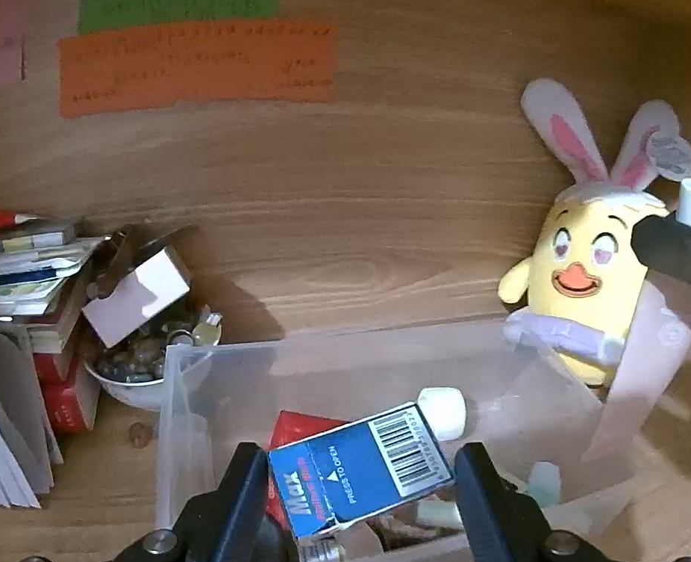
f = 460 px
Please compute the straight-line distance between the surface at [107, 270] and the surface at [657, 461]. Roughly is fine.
They're about 44 cm apart.
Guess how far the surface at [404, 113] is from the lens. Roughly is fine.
Around 36 cm.
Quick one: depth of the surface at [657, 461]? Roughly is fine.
30 cm from the camera.
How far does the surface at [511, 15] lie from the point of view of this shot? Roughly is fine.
Looks like 33 cm.
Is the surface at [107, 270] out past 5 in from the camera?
yes
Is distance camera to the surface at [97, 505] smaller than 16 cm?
no
